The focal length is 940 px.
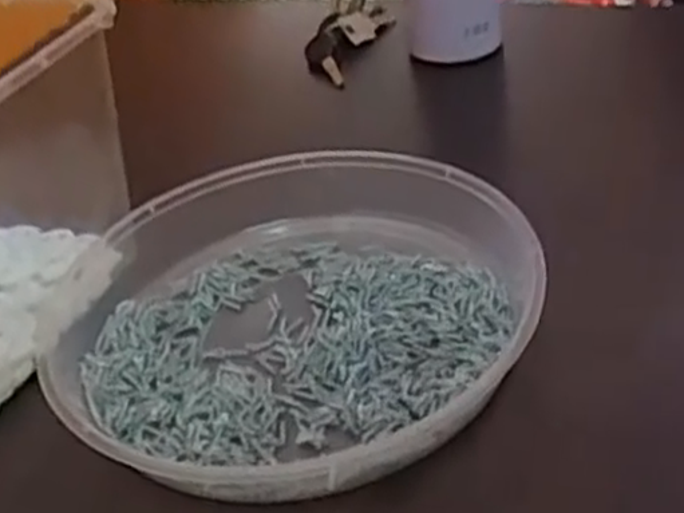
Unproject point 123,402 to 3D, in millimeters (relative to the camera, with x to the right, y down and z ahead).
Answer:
(-100, 68, 449)

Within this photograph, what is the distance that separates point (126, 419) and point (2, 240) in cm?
19.7

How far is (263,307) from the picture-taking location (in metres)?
0.50

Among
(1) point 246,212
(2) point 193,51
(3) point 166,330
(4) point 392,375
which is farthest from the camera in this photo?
(2) point 193,51

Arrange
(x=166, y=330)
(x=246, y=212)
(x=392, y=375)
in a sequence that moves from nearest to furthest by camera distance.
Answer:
(x=392, y=375) < (x=166, y=330) < (x=246, y=212)

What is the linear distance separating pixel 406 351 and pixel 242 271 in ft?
0.39

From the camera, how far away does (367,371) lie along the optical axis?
439 mm

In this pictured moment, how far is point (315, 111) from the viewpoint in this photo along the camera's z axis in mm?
1007

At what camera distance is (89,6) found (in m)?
0.49

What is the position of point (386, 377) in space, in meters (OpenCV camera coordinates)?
(0.021, 0.056, 0.434)

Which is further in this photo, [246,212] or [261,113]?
[261,113]

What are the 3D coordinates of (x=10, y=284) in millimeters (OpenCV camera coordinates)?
(-182, 16, 539)

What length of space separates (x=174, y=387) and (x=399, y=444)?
0.423 ft

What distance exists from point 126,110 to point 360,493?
749mm

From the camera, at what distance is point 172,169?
3.611 feet

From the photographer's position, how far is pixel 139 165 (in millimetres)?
1098

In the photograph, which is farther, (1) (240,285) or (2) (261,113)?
(2) (261,113)

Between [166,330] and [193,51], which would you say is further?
[193,51]

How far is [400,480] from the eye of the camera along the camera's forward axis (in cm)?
38.8

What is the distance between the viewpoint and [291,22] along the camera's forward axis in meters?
0.92

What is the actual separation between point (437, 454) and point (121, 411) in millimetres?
152

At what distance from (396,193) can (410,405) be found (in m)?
0.16

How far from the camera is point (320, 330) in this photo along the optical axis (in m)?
0.47
